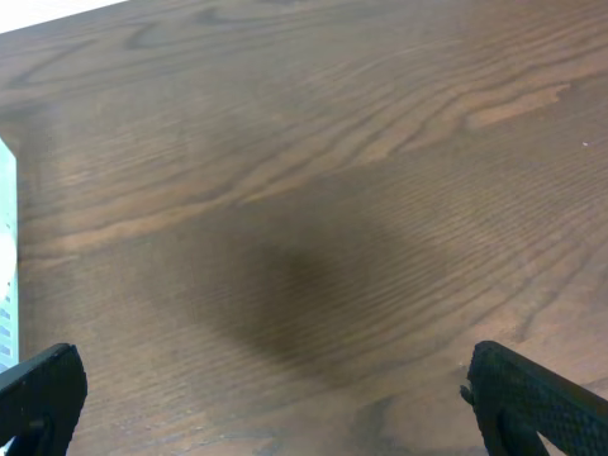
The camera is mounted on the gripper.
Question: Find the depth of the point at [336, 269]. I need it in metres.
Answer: 0.321m

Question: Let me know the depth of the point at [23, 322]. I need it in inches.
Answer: 11.6in

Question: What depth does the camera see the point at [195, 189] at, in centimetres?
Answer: 35.7cm

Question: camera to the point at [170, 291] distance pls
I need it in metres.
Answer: 0.311m

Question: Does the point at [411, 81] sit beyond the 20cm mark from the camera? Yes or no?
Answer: Yes

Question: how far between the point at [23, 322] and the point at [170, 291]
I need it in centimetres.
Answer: 11.5cm

